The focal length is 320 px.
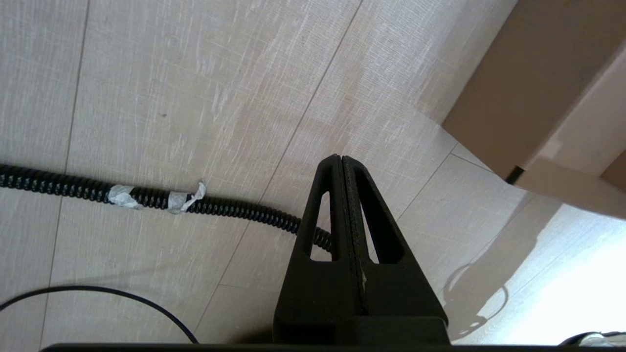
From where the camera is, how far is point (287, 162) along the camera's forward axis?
0.37 m

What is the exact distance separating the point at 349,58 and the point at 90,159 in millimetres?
278

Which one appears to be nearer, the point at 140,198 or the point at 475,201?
the point at 140,198

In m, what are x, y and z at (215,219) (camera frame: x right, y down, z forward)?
(-0.120, 0.049, 0.391)

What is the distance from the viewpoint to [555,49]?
0.27 metres

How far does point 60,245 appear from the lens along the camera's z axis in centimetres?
36.2

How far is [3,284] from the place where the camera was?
37.5 cm

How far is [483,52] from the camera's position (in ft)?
1.12

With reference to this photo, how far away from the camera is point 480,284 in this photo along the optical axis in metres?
0.61

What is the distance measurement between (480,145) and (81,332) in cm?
58.0

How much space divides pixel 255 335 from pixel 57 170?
39.8 centimetres

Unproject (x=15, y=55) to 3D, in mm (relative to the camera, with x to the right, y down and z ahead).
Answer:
(-241, -100, 254)

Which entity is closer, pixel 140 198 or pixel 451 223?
pixel 140 198

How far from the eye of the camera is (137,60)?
0.902 ft

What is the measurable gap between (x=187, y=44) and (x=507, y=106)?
0.30 meters

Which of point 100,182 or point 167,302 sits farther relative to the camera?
point 167,302

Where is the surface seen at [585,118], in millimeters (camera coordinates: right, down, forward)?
(358, -81, 411)

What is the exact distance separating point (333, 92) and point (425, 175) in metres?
0.18

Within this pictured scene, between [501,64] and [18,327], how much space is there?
2.199 ft

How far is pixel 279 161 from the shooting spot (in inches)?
14.32

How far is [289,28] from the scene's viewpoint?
287mm
